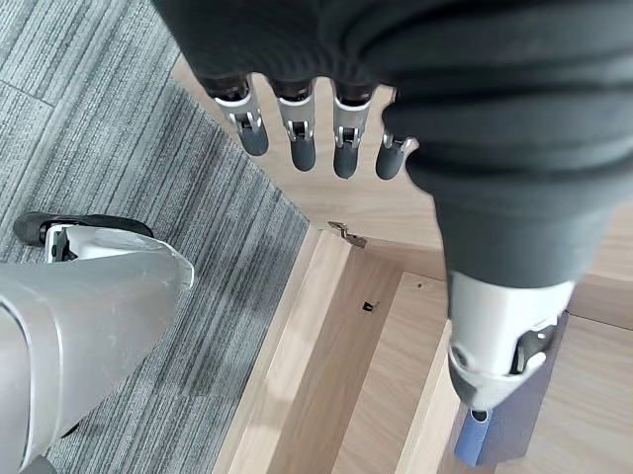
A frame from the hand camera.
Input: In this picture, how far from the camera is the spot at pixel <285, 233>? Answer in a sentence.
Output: It's about 74.6 centimeters away.
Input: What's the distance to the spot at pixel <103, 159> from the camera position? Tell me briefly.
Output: Close to 53.3 centimeters.
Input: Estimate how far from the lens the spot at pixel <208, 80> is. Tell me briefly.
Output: 10.1 centimeters.
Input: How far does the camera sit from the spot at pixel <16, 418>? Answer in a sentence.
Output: It's about 10.7 centimeters away.
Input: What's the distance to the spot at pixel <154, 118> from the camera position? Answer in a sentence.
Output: It's roughly 56.5 centimeters from the lens.
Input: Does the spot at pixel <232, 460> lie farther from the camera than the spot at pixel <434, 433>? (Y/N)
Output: Y
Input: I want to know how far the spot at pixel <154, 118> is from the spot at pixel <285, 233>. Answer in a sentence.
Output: My estimate is 34.1 centimeters.
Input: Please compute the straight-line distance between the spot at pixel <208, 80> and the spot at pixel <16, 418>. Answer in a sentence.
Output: It comes to 13.3 centimeters.
